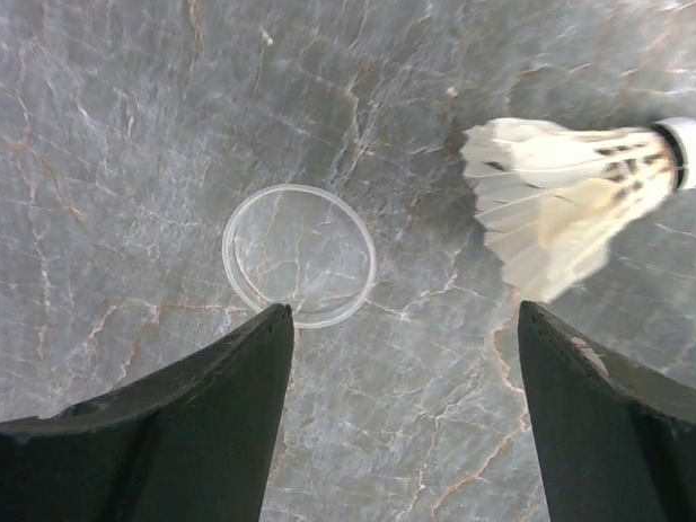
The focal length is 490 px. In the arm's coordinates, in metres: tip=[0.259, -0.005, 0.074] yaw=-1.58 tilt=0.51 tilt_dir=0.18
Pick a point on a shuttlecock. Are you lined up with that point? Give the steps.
Shuttlecock: at (563, 183)
Going straight down, the gripper lands at: (420, 241)
Gap right in the image ≈ 0.046 m
Gap up in the image ≈ 0.038 m
Image right, in the arm's axes = (cos(yaw), sin(yaw)) = (cos(-1.58), sin(-1.58)) = (-0.009, -1.000)
Image up, in the arm's axes = (-sin(yaw), cos(yaw)) = (1.000, -0.009)
Move = gap right × image right + gap up × image up = 0.046 × (-0.009, -1.000) + 0.038 × (1.000, -0.009) = (0.038, -0.046) m
Target = tip + move = (0.259, -0.005) + (0.038, -0.046) = (0.297, -0.051) m
Length of the move = √(0.038² + (-0.046)²) = 0.060 m
Lined up (within 0.02 m)? 0.060 ≥ 0.02, so no
